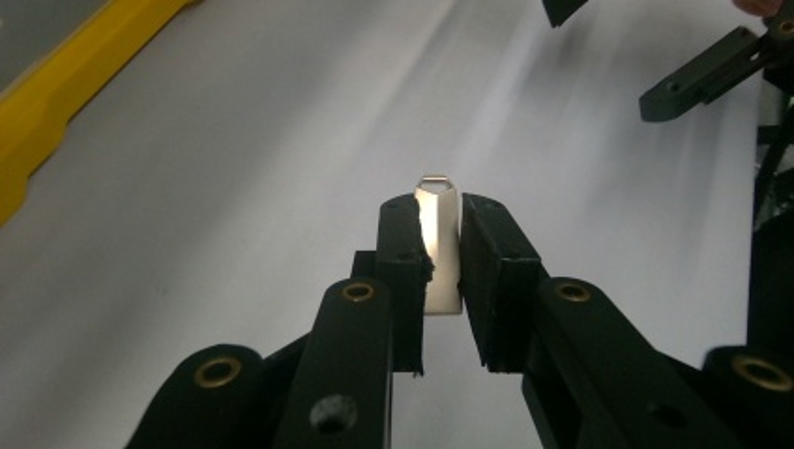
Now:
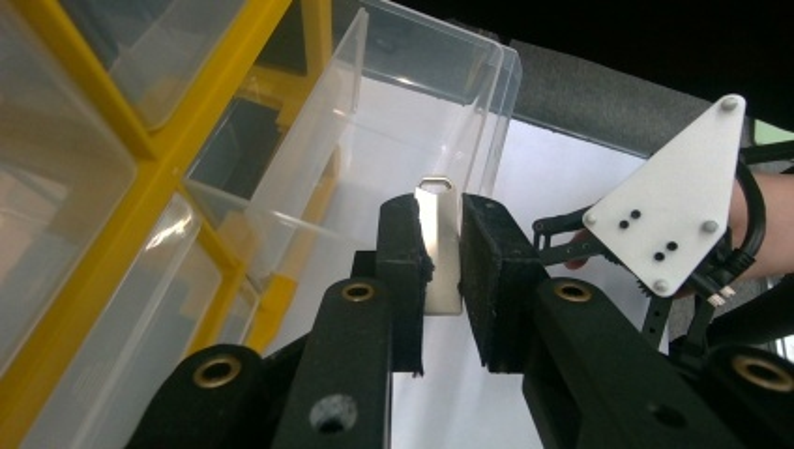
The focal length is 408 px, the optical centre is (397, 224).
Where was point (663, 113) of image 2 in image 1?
hidden
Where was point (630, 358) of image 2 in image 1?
on the gripper
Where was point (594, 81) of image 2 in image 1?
hidden
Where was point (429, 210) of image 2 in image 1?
moved
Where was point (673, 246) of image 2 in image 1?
out of view
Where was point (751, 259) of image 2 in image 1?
out of view
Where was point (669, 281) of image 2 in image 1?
out of view
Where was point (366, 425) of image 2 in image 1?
on the gripper
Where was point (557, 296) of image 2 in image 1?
on the gripper
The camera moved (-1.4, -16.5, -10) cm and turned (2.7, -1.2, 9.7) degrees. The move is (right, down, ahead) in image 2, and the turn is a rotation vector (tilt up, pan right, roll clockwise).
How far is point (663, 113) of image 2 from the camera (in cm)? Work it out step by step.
Same point in image 1: hidden, so can't triangulate
Estimated depth ≈ 130.3 cm
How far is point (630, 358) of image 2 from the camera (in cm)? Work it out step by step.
Same point in image 1: it moves with the camera, so can't triangulate
Estimated depth ≈ 5.6 cm
